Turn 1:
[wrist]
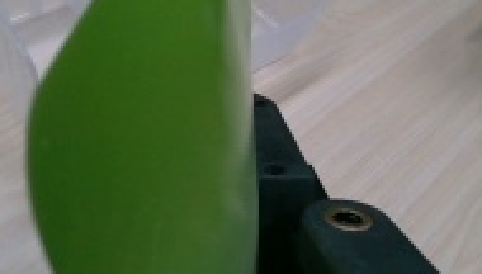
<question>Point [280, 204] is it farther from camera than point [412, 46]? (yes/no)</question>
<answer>No</answer>
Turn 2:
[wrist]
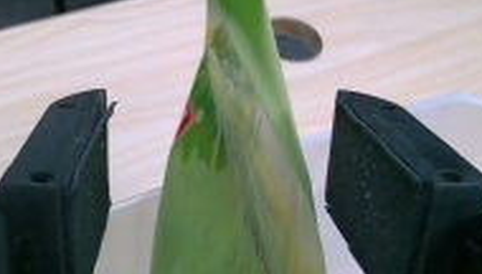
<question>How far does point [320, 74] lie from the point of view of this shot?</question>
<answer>40.2 cm</answer>
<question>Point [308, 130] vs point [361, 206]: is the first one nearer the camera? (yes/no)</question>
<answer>No</answer>
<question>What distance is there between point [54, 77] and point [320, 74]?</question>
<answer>18.6 cm</answer>
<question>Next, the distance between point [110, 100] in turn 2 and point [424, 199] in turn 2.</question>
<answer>29.3 cm</answer>
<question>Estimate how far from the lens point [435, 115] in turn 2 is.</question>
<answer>27.4 cm</answer>
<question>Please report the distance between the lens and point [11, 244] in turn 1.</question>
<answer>28.0 cm</answer>
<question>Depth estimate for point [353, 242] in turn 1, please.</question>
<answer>7.4 cm</answer>
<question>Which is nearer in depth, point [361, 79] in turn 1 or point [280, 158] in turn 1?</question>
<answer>Point [280, 158] in turn 1</answer>
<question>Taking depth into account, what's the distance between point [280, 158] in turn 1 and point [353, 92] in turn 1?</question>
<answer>33.6 cm</answer>
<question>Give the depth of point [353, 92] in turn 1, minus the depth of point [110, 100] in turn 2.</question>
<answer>6.6 cm</answer>
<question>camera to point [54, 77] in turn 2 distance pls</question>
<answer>35.4 cm</answer>
